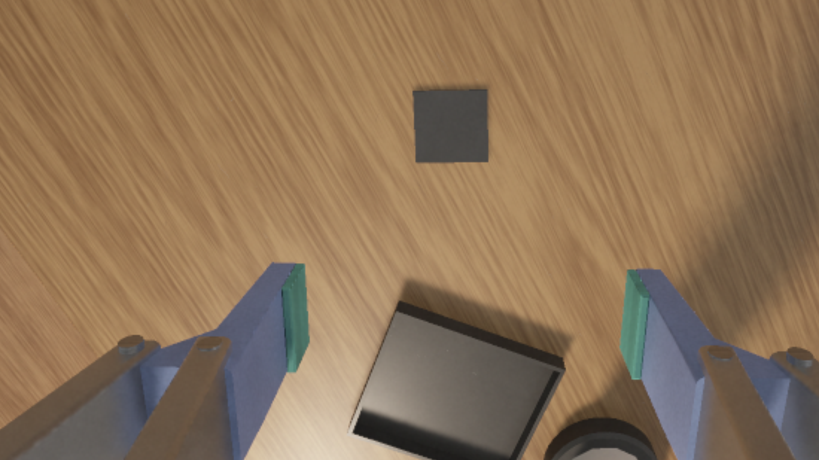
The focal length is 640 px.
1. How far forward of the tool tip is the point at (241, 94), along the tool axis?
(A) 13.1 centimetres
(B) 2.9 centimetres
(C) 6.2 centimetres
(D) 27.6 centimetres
(D) 27.6 centimetres
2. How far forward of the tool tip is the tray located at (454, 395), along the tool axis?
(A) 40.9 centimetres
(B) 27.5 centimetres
(B) 27.5 centimetres
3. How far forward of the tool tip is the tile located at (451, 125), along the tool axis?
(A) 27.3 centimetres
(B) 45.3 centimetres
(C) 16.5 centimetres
(A) 27.3 centimetres
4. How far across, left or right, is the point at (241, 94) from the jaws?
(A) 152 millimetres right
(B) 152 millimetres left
(B) 152 millimetres left
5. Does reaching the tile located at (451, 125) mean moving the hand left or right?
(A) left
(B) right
(A) left
